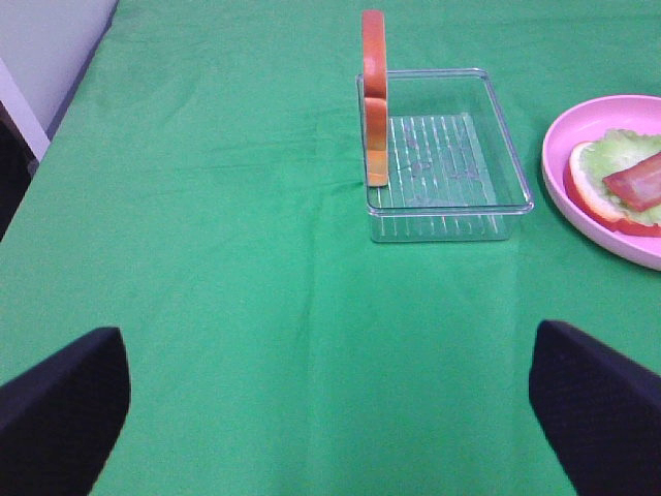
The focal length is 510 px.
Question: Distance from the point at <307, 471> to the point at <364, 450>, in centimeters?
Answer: 4.0

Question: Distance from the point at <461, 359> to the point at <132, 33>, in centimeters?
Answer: 58.7

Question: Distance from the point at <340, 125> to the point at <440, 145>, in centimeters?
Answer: 10.9

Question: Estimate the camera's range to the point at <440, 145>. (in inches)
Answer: 20.8

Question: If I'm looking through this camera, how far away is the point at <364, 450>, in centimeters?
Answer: 34.1

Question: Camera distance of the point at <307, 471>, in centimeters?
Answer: 33.3

